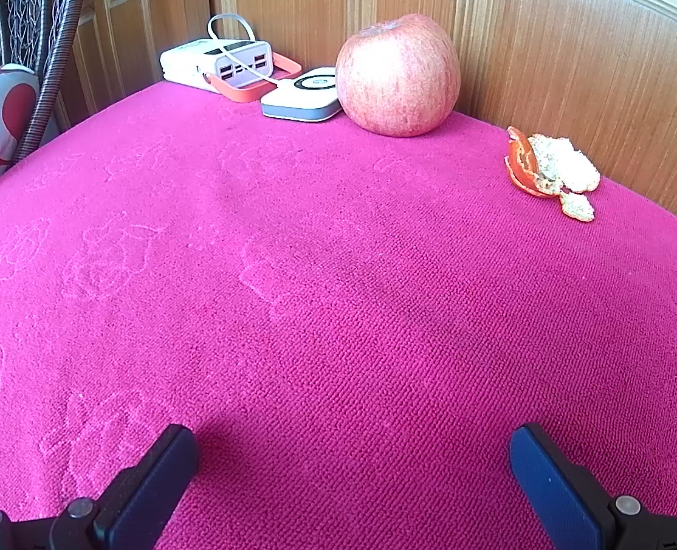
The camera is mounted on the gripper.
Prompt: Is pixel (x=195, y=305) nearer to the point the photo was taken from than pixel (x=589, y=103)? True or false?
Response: True

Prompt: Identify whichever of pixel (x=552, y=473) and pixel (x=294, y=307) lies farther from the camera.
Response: My answer is pixel (x=294, y=307).

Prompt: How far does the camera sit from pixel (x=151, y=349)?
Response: It's roughly 0.134 m from the lens.

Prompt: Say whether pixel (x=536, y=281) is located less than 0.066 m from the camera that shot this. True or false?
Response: False

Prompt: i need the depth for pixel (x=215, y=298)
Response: I'd estimate 0.150 m.

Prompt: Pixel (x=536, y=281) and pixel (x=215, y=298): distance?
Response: I'd say 0.140 m.

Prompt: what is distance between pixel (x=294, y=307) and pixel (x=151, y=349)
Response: ~0.061 m

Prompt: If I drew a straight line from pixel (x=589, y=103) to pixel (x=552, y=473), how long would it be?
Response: About 0.253 m apart.

